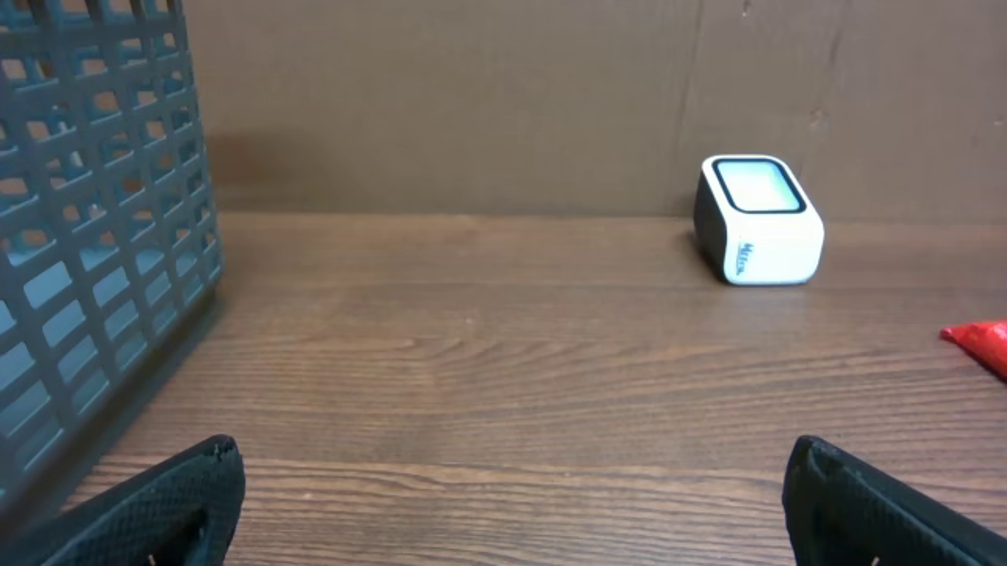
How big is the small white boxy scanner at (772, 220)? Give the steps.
True size ≈ 11.4 cm
Edges: (694, 220), (820, 220)
Size in pixels = 820 − 694 = 126 px
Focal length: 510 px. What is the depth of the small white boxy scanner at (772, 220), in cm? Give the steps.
Depth = focal length × true size / size in pixels = 510 × 11.4 / 126 = 46.1 cm
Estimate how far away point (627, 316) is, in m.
0.435
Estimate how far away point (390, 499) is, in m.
0.280
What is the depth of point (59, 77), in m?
0.241
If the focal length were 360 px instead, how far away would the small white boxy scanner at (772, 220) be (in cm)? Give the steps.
Depth = focal length × true size / size in pixels = 360 × 11.4 / 126 = 32.6 cm
